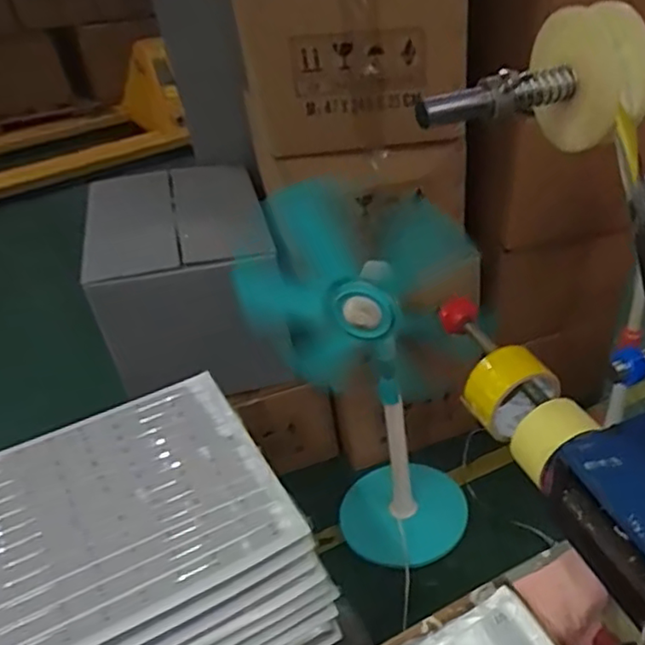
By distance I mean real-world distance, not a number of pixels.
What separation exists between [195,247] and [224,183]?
247 millimetres

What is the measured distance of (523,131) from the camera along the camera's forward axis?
108.1 centimetres

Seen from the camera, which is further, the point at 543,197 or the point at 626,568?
the point at 543,197

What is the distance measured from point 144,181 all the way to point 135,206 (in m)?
0.106

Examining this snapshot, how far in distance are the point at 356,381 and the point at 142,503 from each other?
0.632 m

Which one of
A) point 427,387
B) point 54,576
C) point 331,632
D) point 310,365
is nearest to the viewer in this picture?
point 54,576

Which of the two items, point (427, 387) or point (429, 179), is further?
point (427, 387)

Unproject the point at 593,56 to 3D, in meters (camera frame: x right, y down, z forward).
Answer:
(0.164, -0.159, 0.381)

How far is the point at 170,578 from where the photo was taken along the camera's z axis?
678 millimetres

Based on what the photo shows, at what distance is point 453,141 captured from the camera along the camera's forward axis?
1121mm

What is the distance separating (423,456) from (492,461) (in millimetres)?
174

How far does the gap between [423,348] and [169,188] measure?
2.251 ft

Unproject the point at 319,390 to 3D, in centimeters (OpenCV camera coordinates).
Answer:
(-0.1, 14.7, 135.0)

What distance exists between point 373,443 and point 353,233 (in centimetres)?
48.9

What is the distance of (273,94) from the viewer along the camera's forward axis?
1148 millimetres

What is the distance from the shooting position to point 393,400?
116.9 cm

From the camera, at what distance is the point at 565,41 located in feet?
1.282

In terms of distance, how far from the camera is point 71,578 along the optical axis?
2.271ft

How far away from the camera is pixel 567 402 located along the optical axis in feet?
1.881

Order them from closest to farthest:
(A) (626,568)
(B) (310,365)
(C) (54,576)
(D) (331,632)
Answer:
(A) (626,568) < (C) (54,576) < (D) (331,632) < (B) (310,365)

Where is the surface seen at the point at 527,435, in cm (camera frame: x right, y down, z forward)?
(19.7, 10.8, 57.8)

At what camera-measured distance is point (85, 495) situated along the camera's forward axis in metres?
0.784
